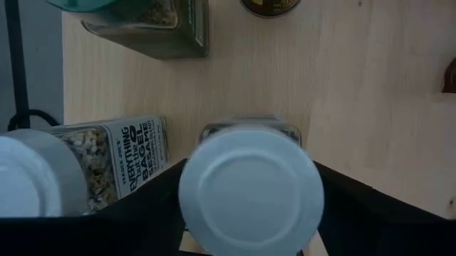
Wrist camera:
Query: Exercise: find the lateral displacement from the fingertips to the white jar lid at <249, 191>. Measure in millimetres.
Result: From here, 4mm left.
